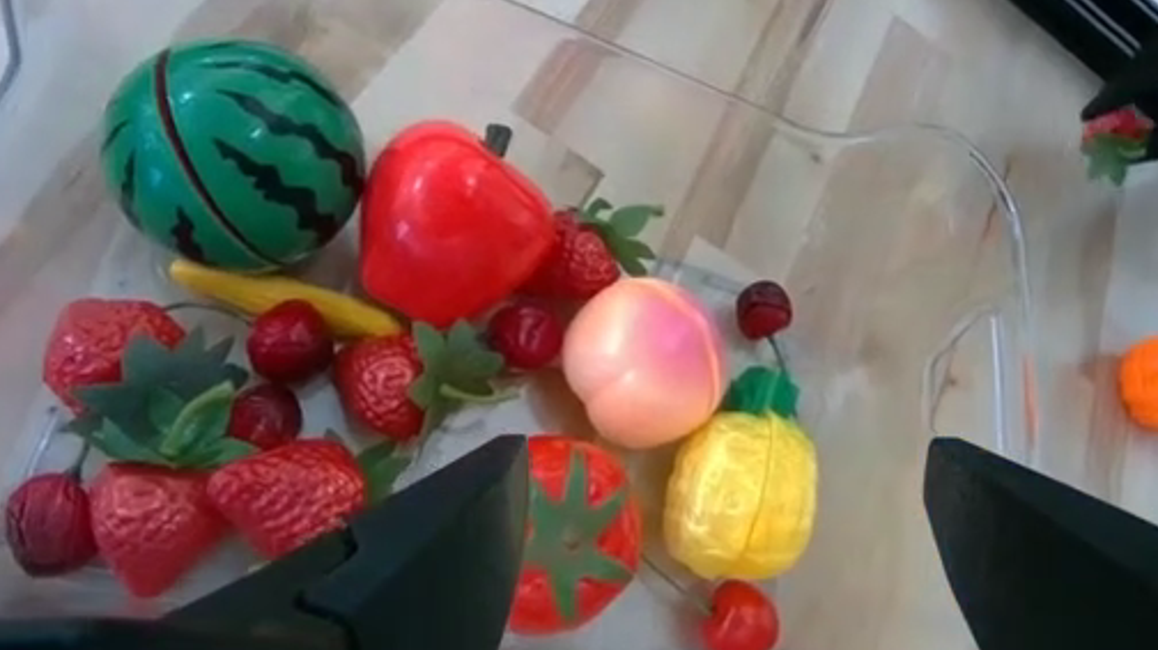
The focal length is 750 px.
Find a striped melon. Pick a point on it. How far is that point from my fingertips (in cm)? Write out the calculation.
Where the fingertips would meet: at (732, 468), depth ≈ 11.0 cm
Striped melon: at (233, 148), depth ≈ 18.2 cm
Forward = object depth - fingertip depth = 18.2 - 11.0 = 7.2 cm
Right of the fingertips ≈ -11.6 cm
Down from the fingertips ≈ -6.6 cm
Total distance = sqrt(forward^2 + right^2 + down^2) = sqrt(7.2^2 + (-11.6)^2 + (-6.6)^2) = 15.2 cm
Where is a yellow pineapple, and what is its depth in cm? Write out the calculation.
Location: (740, 490)
Edge pixels: (672, 473), (816, 473)
Size in pixels = 816 - 672 = 144 px
Real size ≈ 4.7 cm
Depth = focal length * real size / size in pixels = 750 * 4.7 / 144 = 24.5 cm
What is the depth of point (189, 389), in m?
0.19
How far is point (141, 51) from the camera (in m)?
0.23
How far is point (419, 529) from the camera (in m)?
0.07
